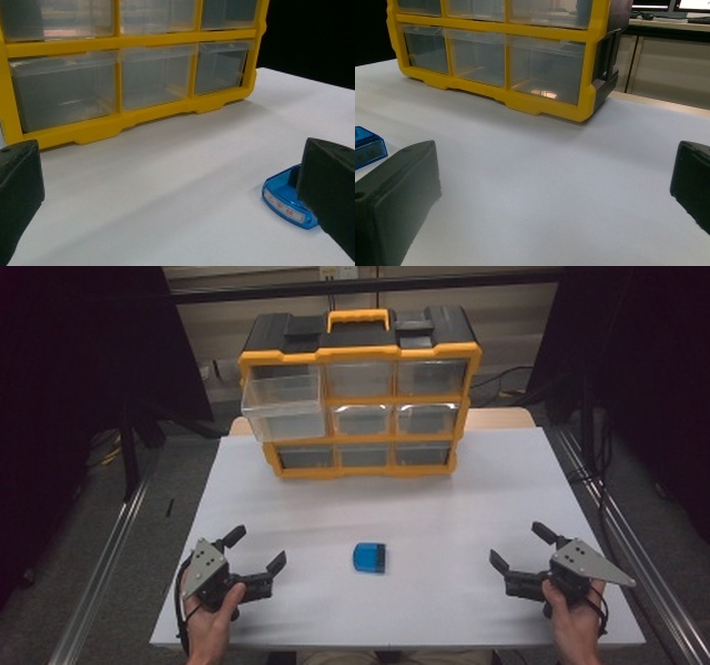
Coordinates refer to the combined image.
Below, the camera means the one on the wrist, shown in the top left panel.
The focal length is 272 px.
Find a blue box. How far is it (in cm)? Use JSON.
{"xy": [286, 199], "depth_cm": 22.6}
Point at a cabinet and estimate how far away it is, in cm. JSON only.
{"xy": [126, 64], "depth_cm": 33.2}
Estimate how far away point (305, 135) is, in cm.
36.4
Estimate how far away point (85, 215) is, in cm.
22.6
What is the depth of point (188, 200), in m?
0.246
